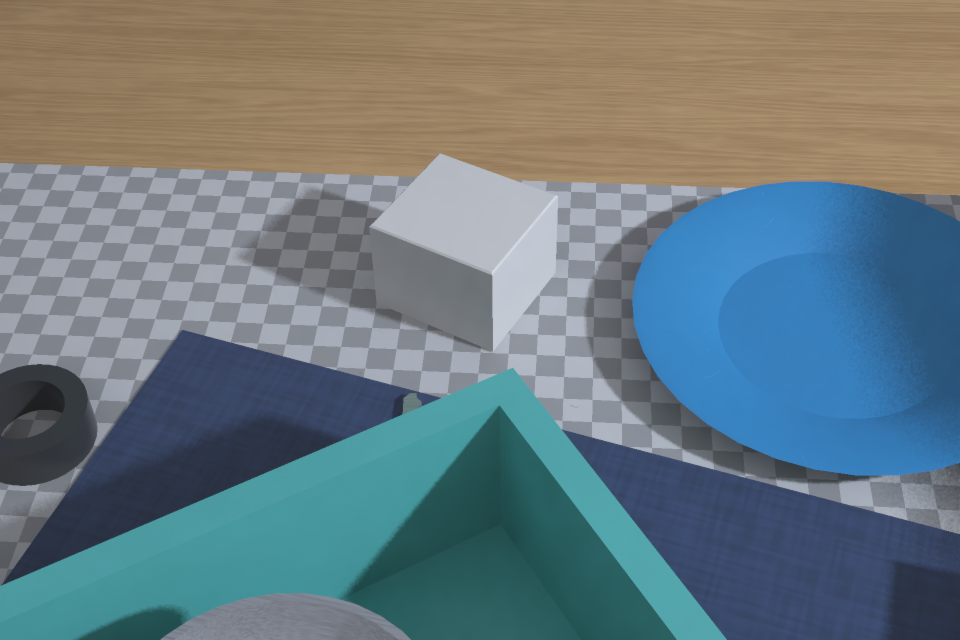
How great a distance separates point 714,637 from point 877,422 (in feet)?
0.610

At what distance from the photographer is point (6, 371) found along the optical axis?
582mm

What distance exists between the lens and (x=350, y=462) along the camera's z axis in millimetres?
472

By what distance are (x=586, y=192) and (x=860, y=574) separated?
248mm

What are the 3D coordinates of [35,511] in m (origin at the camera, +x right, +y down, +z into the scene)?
(-0.180, 0.078, 0.554)

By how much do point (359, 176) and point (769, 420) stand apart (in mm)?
253

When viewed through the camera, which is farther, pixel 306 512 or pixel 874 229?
pixel 874 229

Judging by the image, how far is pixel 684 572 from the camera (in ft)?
1.729

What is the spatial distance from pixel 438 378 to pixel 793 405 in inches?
6.05

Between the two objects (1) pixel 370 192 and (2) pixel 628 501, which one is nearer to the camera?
(2) pixel 628 501

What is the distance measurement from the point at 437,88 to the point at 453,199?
1.208 m

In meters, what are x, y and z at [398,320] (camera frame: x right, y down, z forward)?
(-0.037, 0.000, 0.627)

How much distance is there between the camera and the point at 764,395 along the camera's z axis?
23.03 inches

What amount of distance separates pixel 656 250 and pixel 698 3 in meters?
1.373

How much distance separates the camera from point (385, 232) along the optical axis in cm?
59.7

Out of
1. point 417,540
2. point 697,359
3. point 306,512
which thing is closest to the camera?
point 306,512

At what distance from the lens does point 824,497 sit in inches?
21.76

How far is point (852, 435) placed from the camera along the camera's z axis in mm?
562

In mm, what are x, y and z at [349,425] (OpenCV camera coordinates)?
(-56, 45, 582)

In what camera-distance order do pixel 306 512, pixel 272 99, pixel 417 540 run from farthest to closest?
pixel 272 99 > pixel 417 540 > pixel 306 512

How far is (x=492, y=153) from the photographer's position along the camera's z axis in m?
1.695

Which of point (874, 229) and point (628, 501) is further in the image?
point (874, 229)

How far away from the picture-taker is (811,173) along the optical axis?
165.8 centimetres
